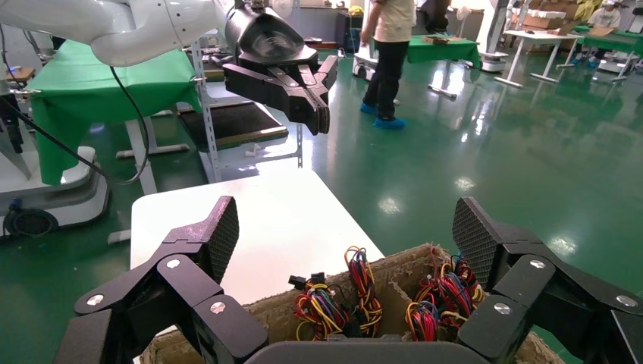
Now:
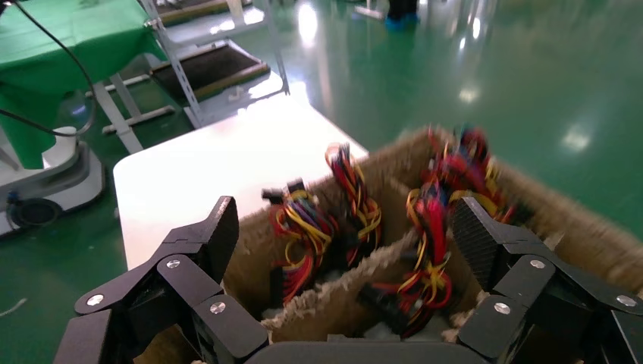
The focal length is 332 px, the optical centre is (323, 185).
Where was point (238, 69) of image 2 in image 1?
[259, 127]
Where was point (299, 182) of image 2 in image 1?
[321, 275]
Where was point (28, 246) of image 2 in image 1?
[11, 255]
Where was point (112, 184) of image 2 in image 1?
[113, 209]
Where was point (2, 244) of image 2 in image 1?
out of view
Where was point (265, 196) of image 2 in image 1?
[291, 282]
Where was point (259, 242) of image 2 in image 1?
[278, 319]
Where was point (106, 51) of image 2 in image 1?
[150, 95]
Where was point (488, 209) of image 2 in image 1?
hidden
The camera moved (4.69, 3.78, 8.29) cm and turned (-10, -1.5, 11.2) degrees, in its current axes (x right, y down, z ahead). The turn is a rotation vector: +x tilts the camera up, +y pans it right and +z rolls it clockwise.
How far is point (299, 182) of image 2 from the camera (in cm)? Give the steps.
Match in image 1: (321, 275)
Lens distortion: small
With the camera's turn undone = (321, 275) rotated by (10, 1.5, -11.2) degrees = (341, 213)
Shift in x = 341 - 299 = 42 px
Pixels from centre = 341 - 323 = 18 px
Depth = (focal length · move right - pixels from centre · move ahead) / shift = (332 · 4.69 - 18 · 8.29) / 42 = (1557.08 - 149.22) / 42 = 1407.86 / 42 = 33.5 cm
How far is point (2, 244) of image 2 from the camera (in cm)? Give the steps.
Match in image 1: out of view, so can't triangulate
Depth by eye ≈ 172.7 cm
